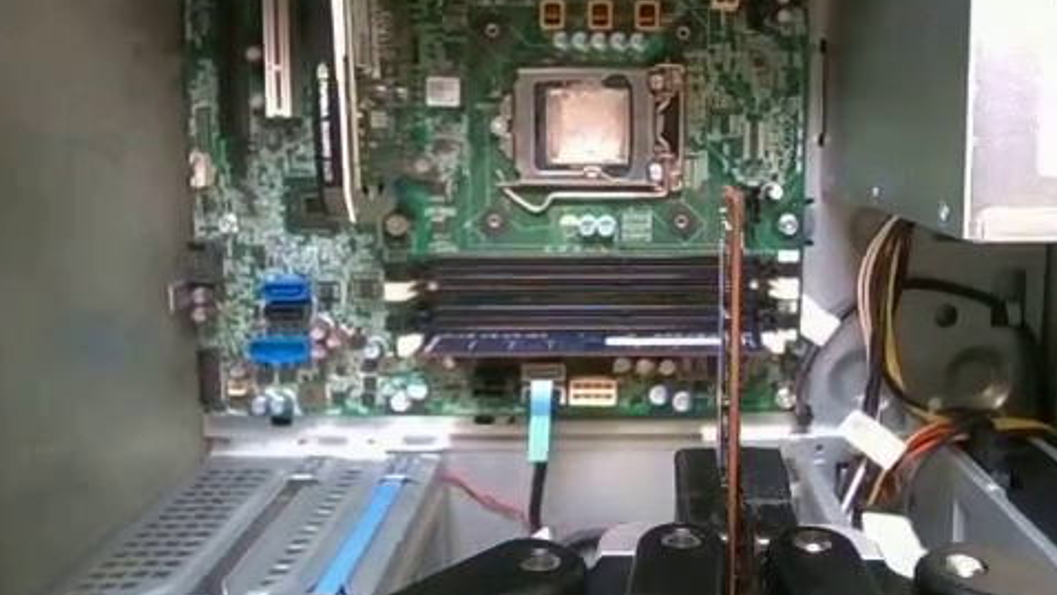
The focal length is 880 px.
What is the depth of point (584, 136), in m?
0.343
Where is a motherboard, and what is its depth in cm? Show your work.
Pixel: (489, 71)
Endpoints: (189, 99), (806, 99)
Apparent size = 806 - 189 = 617 px
True size ≈ 24.4 cm
Distance from the camera = focal length × true size / apparent size = 880 × 24.4 / 617 = 34.8 cm
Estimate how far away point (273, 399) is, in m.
0.348
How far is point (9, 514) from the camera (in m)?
0.247
